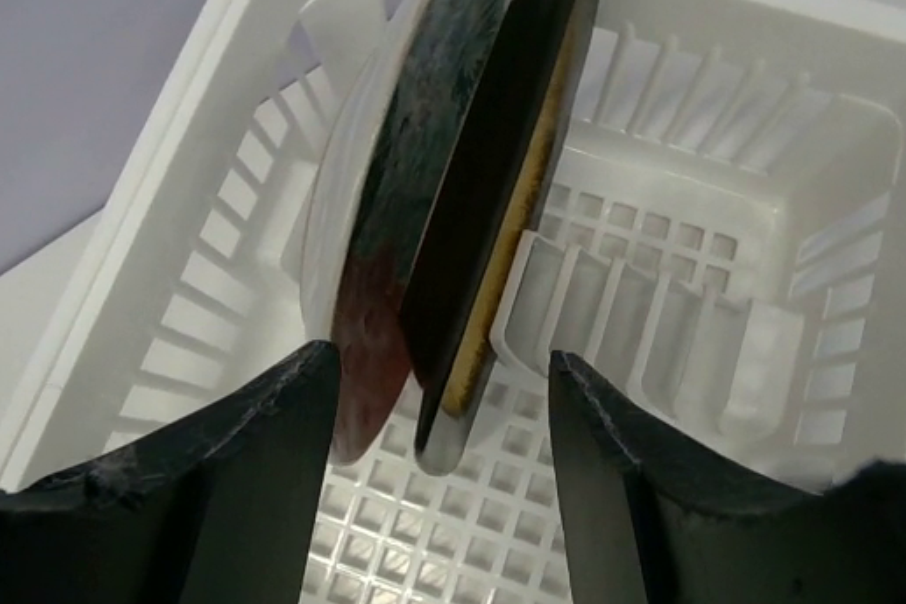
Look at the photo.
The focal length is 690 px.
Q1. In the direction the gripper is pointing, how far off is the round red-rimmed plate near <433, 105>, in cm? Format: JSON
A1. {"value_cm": 8.9}

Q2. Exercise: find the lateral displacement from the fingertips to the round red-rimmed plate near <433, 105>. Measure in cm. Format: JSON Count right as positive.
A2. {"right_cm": -0.4}

